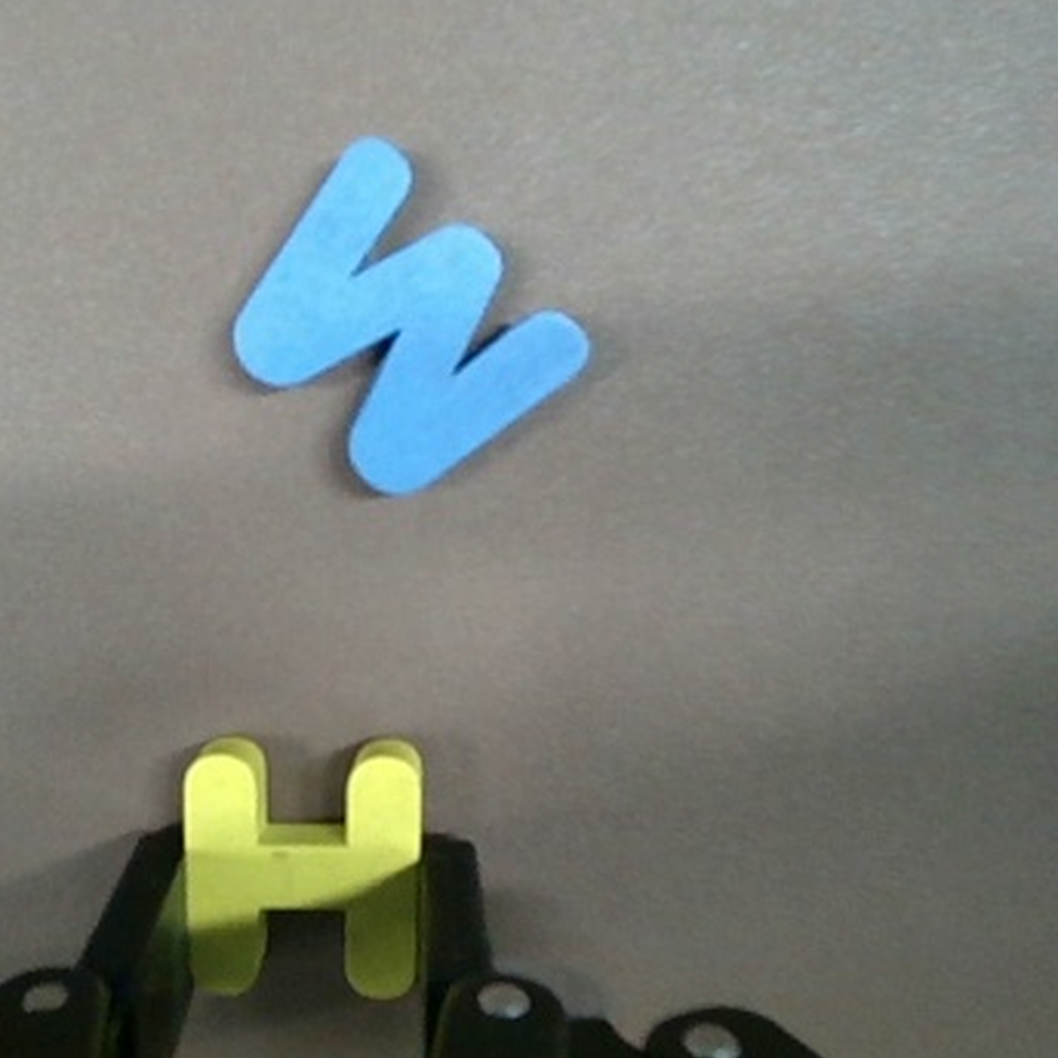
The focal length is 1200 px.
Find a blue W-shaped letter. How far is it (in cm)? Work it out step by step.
Pixel: (324, 302)
Endpoints: (293, 233), (499, 431)
Span in the image = sqrt((499 - 293)^2 + (431 - 233)^2) = 286 px
Physical span ≈ 3.4 cm
Distance from the camera = focal length * physical span / span in the image = 1200 * 3.4 / 286 = 14.3 cm
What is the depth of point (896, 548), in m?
0.156
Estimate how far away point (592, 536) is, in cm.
15.5
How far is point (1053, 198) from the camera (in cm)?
15.2
